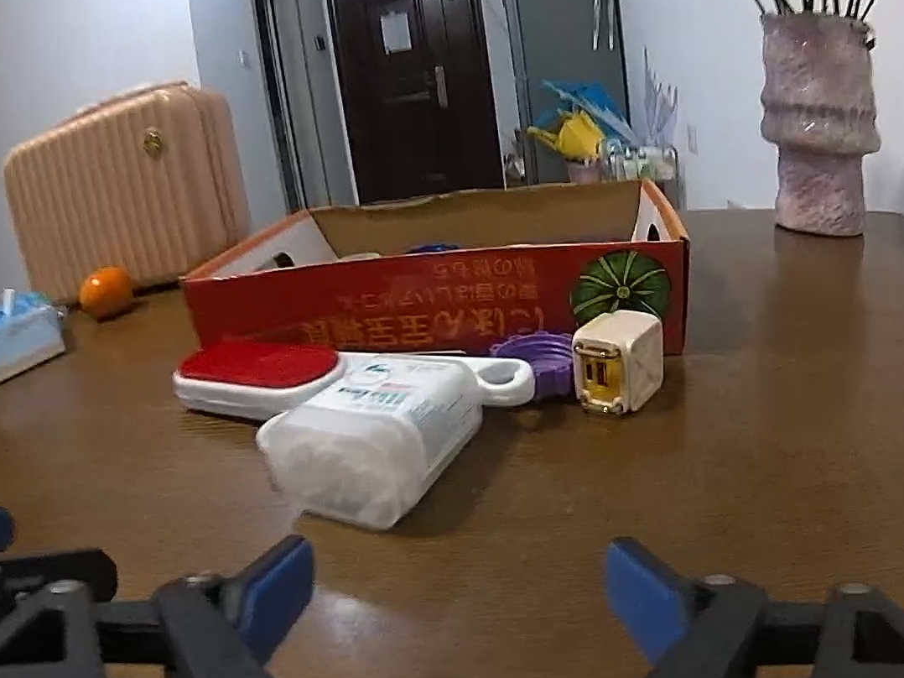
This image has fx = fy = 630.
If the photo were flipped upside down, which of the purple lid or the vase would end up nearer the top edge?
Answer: The purple lid
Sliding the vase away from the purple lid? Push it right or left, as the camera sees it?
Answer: Right
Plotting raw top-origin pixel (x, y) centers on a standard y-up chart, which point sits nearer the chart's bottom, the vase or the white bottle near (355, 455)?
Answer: The vase
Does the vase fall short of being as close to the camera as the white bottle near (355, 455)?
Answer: Yes
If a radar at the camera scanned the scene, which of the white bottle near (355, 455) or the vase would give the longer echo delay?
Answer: The vase
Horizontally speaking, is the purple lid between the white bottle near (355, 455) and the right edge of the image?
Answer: Yes
